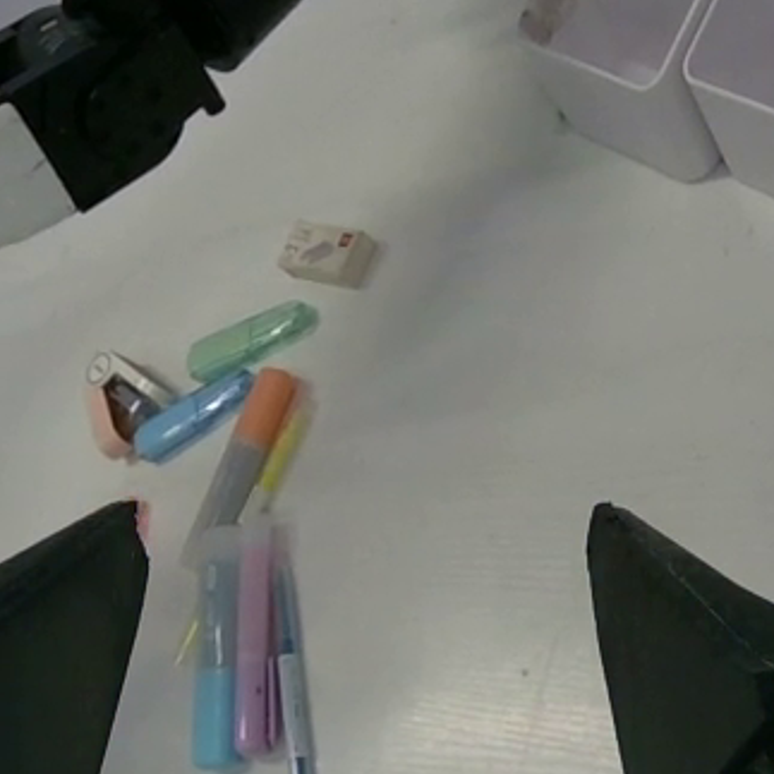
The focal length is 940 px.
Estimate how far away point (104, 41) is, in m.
0.340
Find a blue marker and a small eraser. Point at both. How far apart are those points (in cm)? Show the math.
Blue marker: at (200, 413), depth ≈ 54.1 cm
Small eraser: at (334, 257), depth ≈ 52.5 cm
Gap in the image plane ≈ 11.7 cm
Depth gap = 54.1 − 52.5 = 1.6 cm
Straight-line distance = √(gap in the image plane² + depth gap²) = √(11.7² + 1.6²) = 11.8 cm
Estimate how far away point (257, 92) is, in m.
0.658
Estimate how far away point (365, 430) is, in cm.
48.7
